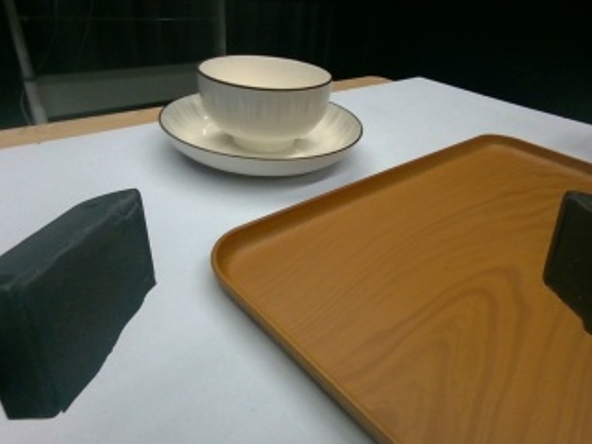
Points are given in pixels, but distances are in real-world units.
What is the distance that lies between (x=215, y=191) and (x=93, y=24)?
167.3cm

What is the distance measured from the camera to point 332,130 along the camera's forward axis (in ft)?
1.321

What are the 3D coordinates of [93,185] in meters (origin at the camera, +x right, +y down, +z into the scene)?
(-0.147, -0.026, 0.302)

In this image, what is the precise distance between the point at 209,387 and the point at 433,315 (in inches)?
4.60

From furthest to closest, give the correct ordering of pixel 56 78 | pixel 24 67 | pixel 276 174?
pixel 56 78 → pixel 24 67 → pixel 276 174

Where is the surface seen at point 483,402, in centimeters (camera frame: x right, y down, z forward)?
(8.0, 7.7, 16.6)

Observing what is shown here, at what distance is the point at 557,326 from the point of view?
205 millimetres

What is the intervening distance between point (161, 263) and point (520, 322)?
20.1cm

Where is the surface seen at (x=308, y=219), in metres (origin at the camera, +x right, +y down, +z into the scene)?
(0.009, -0.002, 0.278)

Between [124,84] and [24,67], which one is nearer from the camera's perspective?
[24,67]

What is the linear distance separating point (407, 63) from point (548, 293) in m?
1.232

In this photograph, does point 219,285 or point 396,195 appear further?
point 396,195

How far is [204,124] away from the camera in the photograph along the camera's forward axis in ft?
1.295

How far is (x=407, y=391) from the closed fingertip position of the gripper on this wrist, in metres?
0.106

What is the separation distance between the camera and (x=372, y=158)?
1.265ft

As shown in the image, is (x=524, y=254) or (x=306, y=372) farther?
(x=524, y=254)

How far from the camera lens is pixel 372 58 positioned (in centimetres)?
143.5

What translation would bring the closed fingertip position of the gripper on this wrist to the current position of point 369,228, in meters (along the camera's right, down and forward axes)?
(0.039, 0.009, 0.168)

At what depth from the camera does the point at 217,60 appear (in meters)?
0.369

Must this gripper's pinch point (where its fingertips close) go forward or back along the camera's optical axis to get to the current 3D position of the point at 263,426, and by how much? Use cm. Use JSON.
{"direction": "forward", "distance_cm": 4.9}

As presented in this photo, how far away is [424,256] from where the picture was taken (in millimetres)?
251

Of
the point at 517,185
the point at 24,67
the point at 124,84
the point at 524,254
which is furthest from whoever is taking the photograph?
the point at 124,84

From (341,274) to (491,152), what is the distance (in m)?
0.281

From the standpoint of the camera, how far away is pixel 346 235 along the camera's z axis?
0.266 metres

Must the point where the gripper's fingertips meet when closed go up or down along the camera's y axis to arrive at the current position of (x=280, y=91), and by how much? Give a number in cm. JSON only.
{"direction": "up", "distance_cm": 9.2}

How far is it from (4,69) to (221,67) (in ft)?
4.613

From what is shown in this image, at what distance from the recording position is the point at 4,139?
0.387m
